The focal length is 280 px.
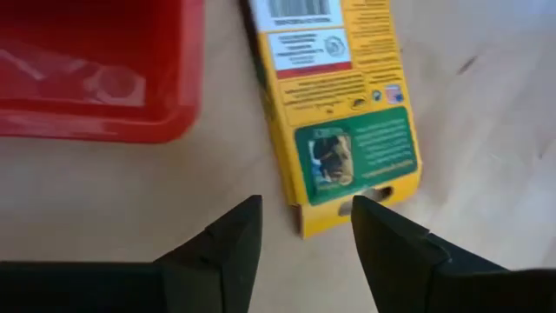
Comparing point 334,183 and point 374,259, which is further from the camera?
point 334,183

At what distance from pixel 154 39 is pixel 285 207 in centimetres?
8.6

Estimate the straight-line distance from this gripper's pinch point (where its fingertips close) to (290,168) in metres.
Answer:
0.019

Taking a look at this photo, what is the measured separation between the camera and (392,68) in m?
0.138

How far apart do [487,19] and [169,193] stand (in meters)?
0.216

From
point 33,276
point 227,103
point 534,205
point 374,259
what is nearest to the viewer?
point 33,276

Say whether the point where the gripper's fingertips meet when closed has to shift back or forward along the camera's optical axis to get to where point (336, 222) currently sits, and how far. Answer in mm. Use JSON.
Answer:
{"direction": "forward", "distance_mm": 20}

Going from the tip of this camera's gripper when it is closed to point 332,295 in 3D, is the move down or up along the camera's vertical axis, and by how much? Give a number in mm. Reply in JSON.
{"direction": "down", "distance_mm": 45}

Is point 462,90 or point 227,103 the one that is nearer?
point 227,103

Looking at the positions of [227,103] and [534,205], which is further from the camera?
[534,205]

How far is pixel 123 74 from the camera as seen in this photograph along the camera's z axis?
0.103 meters

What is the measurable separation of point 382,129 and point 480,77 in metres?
0.094

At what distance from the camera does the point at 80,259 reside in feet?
0.319

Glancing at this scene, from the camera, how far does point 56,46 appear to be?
96 millimetres

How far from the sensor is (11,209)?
3.57 inches

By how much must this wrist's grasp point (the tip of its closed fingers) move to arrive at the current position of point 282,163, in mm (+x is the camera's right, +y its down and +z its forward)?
(-9, -17, 11)

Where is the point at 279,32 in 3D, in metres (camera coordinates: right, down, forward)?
(-0.001, -0.052, 0.115)

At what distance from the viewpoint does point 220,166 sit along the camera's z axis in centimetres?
11.6

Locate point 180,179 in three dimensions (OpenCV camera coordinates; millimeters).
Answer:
(-39, 8, 110)

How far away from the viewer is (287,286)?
125mm

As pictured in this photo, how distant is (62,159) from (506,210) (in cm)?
23.9

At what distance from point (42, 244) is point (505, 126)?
0.249 metres

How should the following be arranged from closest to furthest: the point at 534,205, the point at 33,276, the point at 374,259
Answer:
the point at 33,276 → the point at 374,259 → the point at 534,205

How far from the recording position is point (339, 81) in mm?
126

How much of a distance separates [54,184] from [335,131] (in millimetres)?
108

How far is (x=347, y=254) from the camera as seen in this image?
136 mm

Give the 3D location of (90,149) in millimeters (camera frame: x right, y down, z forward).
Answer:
(-68, -3, 99)
